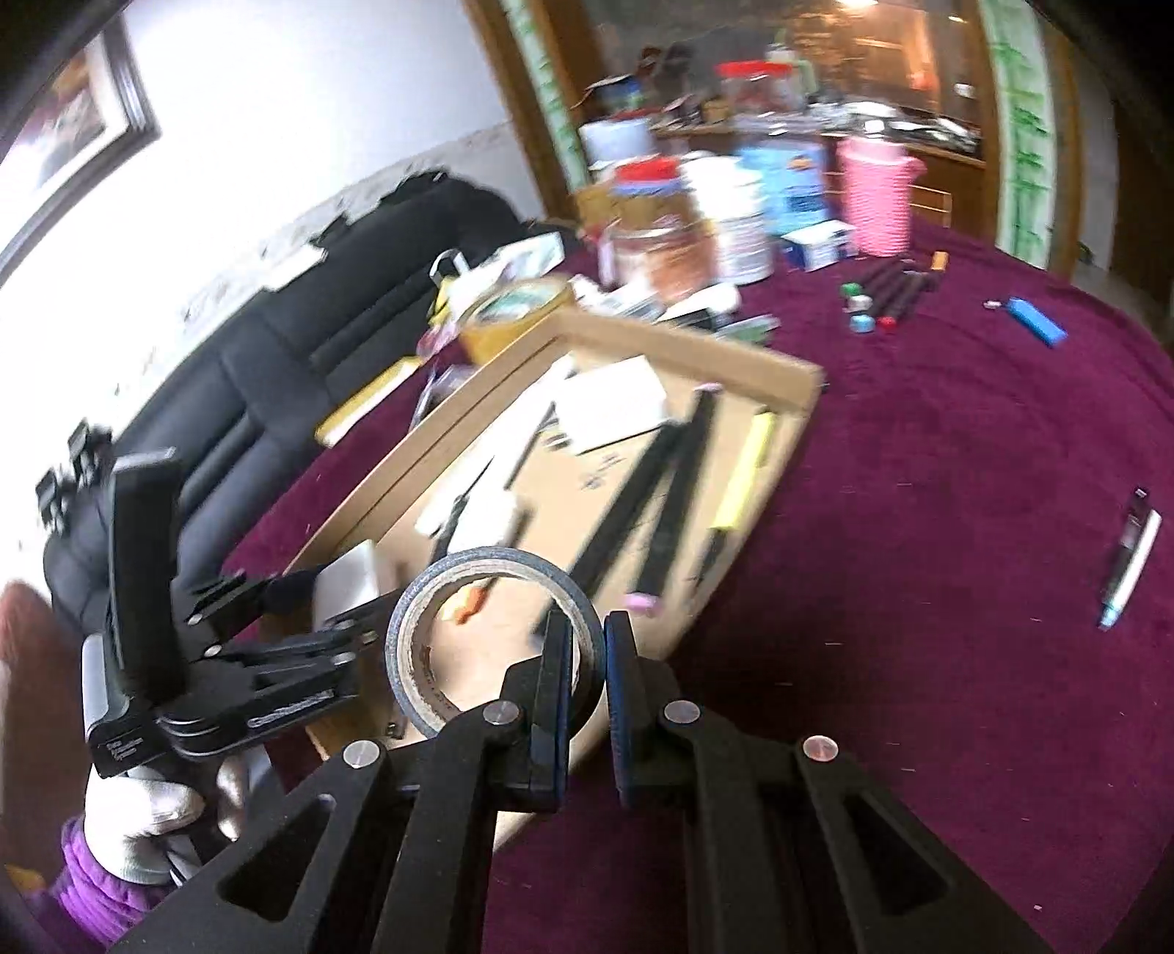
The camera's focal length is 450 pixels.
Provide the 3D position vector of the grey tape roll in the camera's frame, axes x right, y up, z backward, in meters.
-0.043, -0.036, -0.102
